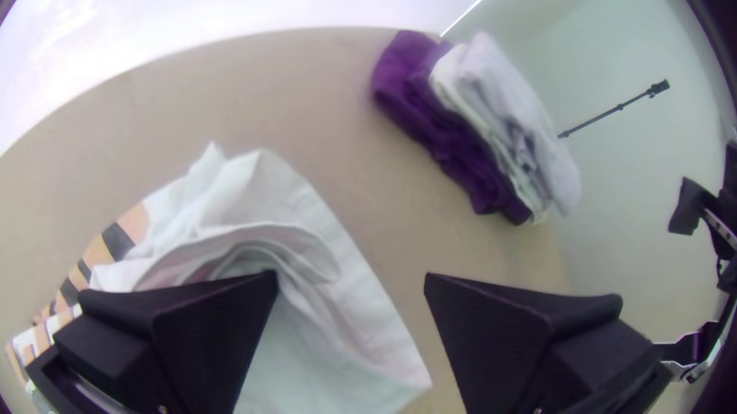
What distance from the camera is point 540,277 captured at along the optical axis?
40.7 cm

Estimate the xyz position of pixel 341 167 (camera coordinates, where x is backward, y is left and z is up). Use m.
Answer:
(-0.269, 0.009, 0.046)

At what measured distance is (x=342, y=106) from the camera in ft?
0.959

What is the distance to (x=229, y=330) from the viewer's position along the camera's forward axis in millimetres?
72

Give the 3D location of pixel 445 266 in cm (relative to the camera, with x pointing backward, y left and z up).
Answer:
(-29.6, -11.4, -6.5)

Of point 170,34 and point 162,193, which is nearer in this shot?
point 162,193

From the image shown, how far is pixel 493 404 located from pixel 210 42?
38.2 cm

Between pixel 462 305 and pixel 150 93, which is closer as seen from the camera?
pixel 462 305

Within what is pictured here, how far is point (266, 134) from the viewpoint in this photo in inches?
9.51

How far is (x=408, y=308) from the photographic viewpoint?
0.848 ft

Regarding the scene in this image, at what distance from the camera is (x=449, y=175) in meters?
0.336

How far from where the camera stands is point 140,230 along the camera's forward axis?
0.166 m

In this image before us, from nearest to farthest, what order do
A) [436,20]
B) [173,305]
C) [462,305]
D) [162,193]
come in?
[173,305]
[462,305]
[162,193]
[436,20]

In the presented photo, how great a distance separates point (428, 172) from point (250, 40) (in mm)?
284

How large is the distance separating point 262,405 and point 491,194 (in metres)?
0.359

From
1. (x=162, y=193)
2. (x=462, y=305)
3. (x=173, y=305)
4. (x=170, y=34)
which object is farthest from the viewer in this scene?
(x=170, y=34)

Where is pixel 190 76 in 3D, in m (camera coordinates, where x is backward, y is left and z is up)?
(-0.218, 0.170, 0.145)

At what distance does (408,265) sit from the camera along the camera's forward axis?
0.895 ft

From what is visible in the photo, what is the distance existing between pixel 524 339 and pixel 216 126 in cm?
26.5

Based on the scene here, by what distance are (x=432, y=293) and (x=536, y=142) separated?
0.276 metres

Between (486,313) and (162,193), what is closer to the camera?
(486,313)

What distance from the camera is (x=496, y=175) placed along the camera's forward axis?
314 mm

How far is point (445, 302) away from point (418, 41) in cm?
40.7
